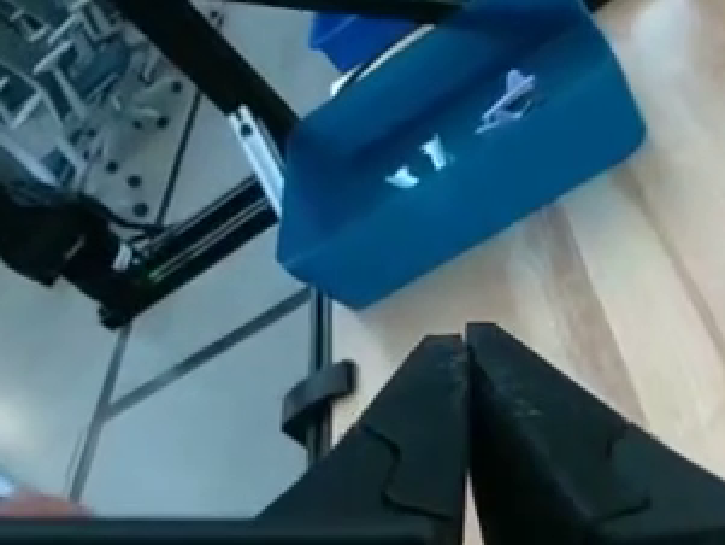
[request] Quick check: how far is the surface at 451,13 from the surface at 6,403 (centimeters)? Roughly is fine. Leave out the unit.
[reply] 298
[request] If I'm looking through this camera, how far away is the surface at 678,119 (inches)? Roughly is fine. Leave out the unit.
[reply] 18
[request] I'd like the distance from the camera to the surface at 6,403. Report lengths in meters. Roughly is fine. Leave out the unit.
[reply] 3.09
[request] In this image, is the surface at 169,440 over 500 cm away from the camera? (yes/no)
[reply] no
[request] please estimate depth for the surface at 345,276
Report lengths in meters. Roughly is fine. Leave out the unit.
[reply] 0.53
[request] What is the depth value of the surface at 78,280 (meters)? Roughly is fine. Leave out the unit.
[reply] 0.76
